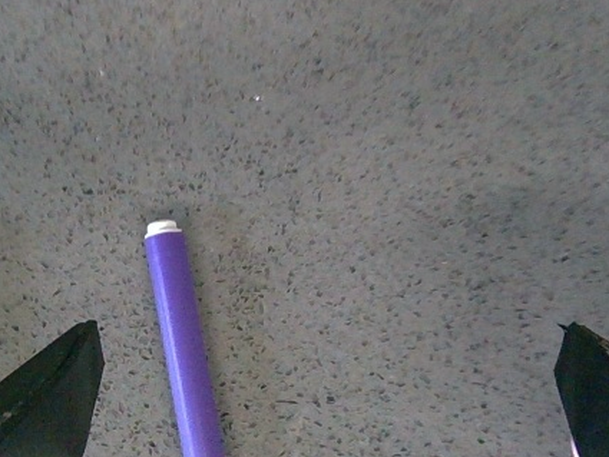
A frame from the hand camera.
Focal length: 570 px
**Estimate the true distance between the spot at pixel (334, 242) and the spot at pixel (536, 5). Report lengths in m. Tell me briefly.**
Around 0.142 metres.

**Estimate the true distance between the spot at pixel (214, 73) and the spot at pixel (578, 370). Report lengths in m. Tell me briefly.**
Around 0.192 metres.

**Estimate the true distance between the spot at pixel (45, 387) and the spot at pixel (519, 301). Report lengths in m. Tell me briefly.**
Around 0.203 metres.

